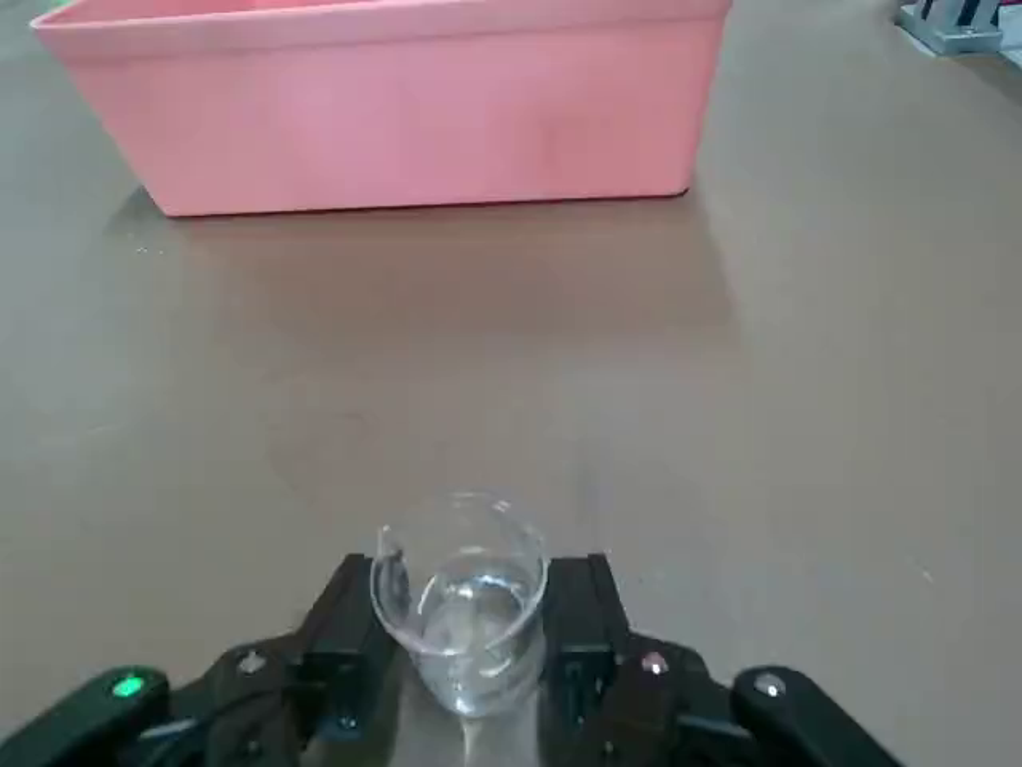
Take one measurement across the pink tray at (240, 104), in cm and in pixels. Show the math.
Actual size ≈ 29.7 cm
Edge pixels: (93, 107), (703, 107)
Size in the image = 703 − 93 = 610 px
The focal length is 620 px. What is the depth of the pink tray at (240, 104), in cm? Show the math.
Depth = focal length × actual size ÷ size in the image = 620 × 29.7 ÷ 610 = 30.2 cm
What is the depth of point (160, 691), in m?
0.09
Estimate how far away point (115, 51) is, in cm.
28.1
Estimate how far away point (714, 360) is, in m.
0.24
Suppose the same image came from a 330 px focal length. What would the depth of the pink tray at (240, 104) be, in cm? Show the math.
Depth = focal length × actual size ÷ size in the image = 330 × 29.7 ÷ 610 = 16.1 cm
